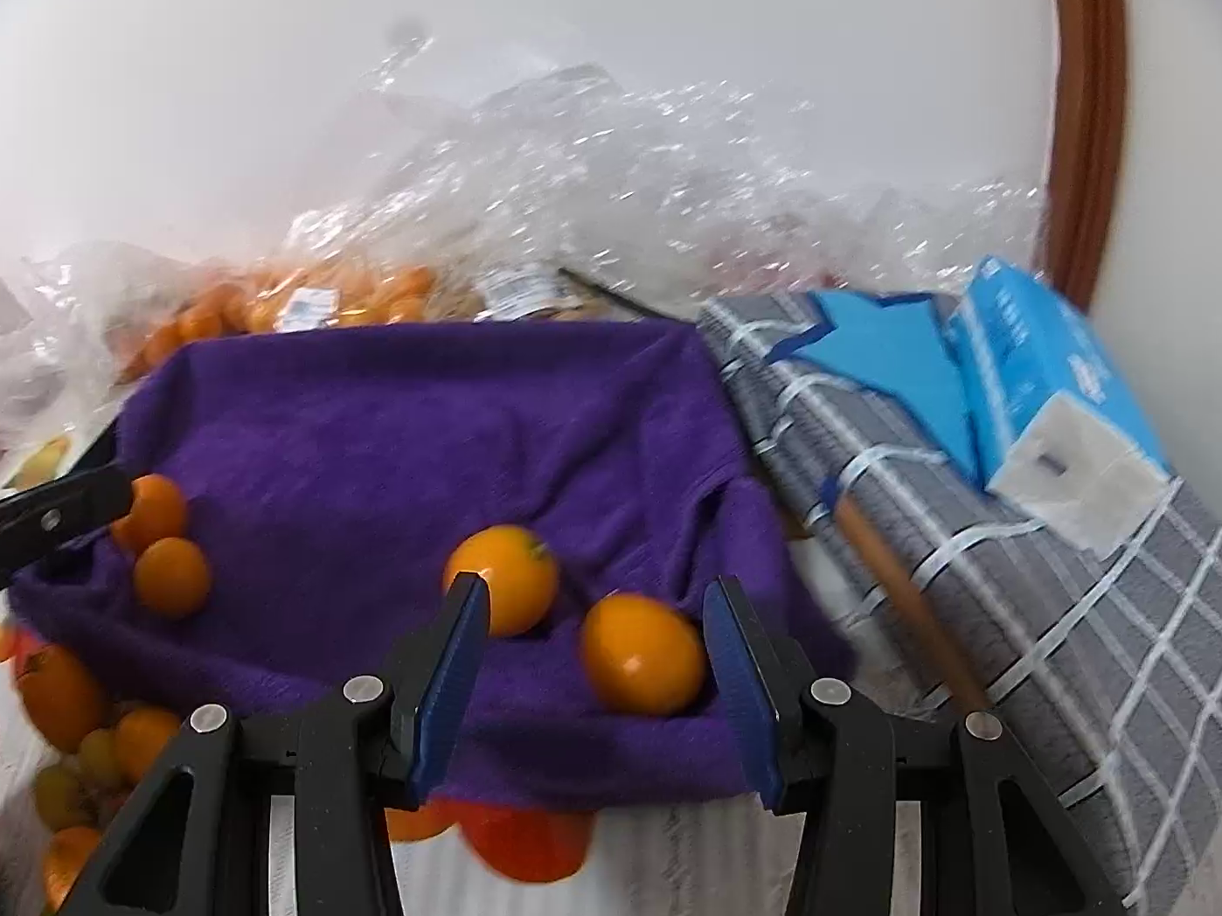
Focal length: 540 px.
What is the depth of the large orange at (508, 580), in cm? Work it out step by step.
Real size ≈ 3.3 cm
Opposite edges: (466, 539), (544, 615)
Size in pixels = √((544 - 466)² + (615 - 539)²) = 109 px
Distance from the camera = focal length × real size / size in pixels = 540 × 3.3 / 109 = 16.3 cm
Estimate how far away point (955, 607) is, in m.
0.124
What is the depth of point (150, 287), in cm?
29.2
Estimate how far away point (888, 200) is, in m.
0.357
